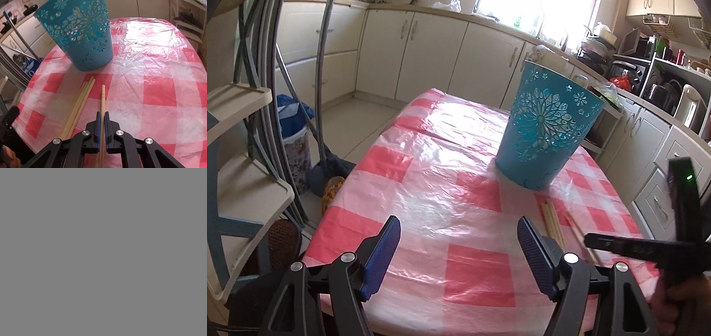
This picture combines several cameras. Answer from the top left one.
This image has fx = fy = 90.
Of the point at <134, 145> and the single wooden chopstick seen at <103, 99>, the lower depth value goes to the point at <134, 145>.
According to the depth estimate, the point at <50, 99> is 18 cm from the camera.
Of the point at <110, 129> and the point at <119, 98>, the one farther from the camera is the point at <119, 98>.
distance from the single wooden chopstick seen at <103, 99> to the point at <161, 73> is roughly 12 cm
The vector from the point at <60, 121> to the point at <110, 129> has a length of 10 cm.
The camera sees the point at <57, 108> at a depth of 16 cm.
